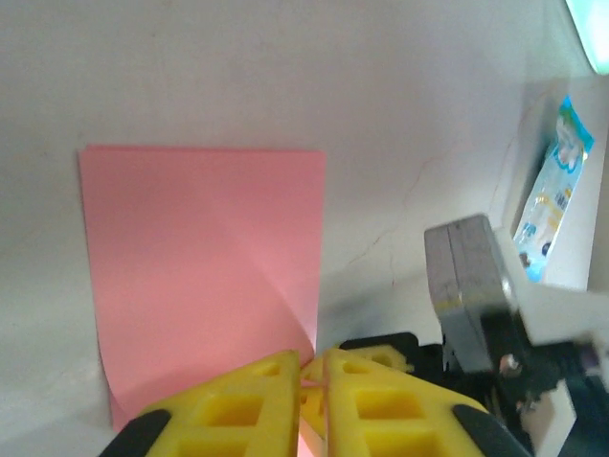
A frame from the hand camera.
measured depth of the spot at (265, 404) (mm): 66
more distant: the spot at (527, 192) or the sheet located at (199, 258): spot at (527, 192)
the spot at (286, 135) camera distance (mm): 167
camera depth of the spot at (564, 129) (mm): 344
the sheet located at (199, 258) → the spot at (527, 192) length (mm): 321
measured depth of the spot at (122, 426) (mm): 140
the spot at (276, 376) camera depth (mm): 77
